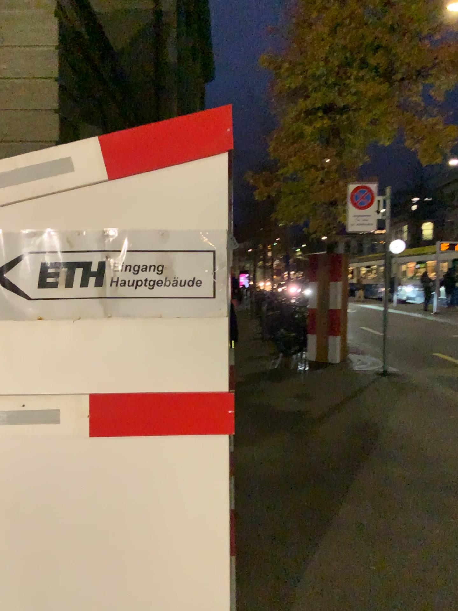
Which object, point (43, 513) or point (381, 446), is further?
point (381, 446)

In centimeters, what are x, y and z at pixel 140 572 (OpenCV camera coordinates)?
(-31, 96, 177)

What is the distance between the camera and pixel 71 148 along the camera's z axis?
1.71 m

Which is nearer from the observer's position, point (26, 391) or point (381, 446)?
point (26, 391)

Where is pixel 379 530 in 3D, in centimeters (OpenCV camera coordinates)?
(91, 139, 304)

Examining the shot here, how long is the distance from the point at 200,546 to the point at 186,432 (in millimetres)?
410

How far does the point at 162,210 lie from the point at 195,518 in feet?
3.52

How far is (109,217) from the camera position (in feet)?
5.68

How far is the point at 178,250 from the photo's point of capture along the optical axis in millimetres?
1704

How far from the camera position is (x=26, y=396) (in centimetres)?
175

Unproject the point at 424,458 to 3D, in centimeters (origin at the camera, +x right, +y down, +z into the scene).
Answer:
(166, 135, 427)

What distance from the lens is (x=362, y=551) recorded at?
280 centimetres

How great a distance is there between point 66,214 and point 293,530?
2.32 m

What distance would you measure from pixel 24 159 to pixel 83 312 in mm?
545

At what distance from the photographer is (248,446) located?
4.60 meters

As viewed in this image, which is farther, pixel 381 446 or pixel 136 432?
pixel 381 446

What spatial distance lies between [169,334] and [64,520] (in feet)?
2.45

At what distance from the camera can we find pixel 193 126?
5.57 feet

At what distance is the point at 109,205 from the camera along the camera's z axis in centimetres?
173

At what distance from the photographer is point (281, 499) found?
11.3 ft

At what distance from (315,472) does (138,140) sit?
3.08 m
